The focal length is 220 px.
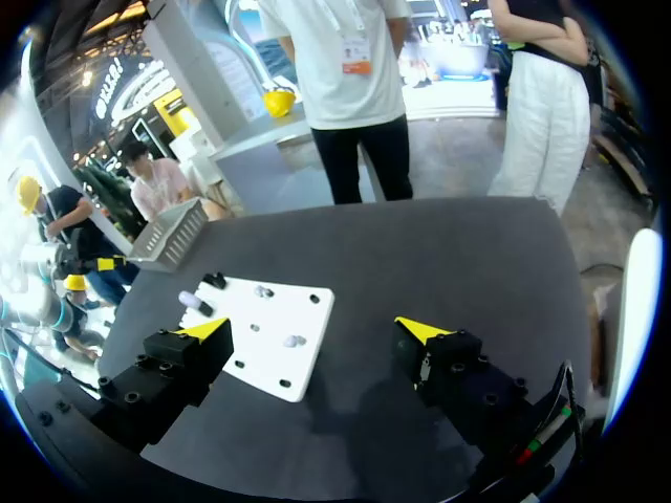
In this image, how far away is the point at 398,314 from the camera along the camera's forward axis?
9.69 inches

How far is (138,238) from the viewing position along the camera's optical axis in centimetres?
63.0

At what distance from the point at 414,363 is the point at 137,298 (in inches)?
31.13

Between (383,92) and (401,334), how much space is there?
0.76 m

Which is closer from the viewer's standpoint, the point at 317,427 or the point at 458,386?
the point at 458,386

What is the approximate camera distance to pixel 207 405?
239mm

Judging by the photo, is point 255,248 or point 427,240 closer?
point 427,240

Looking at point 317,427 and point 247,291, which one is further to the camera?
point 247,291

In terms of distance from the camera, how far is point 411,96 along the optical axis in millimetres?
2430

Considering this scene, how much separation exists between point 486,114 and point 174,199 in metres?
3.31

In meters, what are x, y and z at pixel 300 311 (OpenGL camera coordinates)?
(-0.031, -0.092, -0.295)

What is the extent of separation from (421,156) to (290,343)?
73.55 inches

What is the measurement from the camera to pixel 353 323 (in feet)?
0.86

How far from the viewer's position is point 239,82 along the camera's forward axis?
218.5 centimetres

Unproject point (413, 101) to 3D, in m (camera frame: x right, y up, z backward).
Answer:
(1.211, 1.933, -2.340)

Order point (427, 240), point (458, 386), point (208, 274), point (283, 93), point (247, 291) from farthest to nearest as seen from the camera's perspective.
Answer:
point (283, 93)
point (208, 274)
point (247, 291)
point (427, 240)
point (458, 386)

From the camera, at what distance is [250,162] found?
1753mm

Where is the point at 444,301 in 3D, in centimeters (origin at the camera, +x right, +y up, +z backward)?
(14.4, -6.7, -23.1)

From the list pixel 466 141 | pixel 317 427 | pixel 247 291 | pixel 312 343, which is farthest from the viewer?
pixel 466 141

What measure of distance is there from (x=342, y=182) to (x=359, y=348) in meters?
0.79

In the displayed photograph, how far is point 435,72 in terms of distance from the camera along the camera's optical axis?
7.397 ft

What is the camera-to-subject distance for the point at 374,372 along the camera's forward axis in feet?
0.69

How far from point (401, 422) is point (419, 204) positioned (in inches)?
12.72
